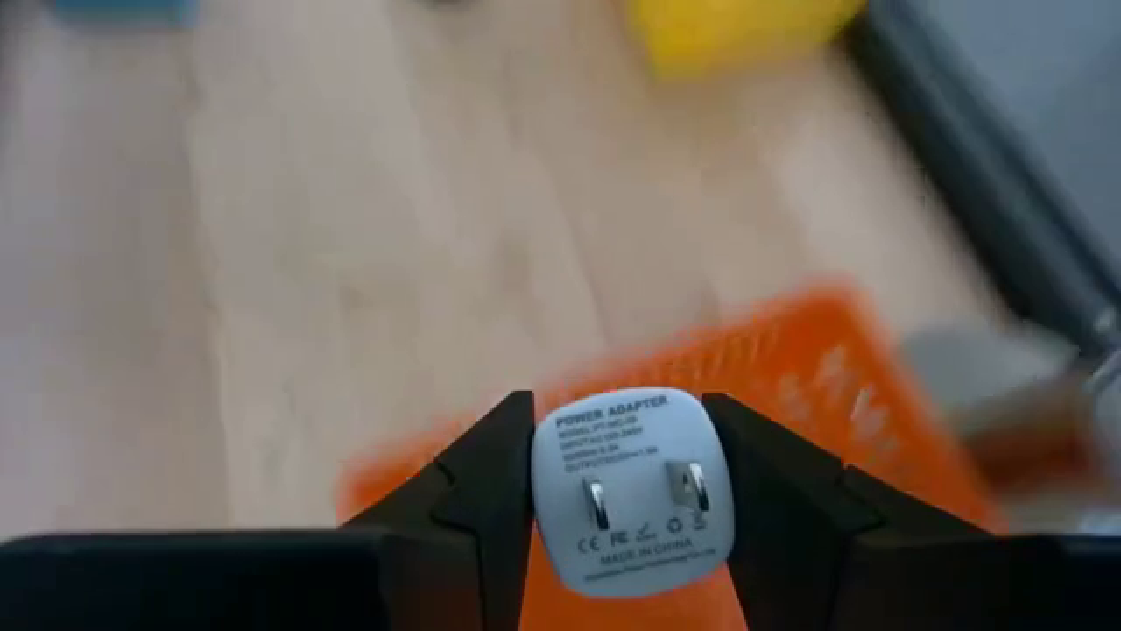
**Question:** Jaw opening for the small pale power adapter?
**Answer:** 3.1 centimeters

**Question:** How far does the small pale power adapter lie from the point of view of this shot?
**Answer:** 8.5 centimeters

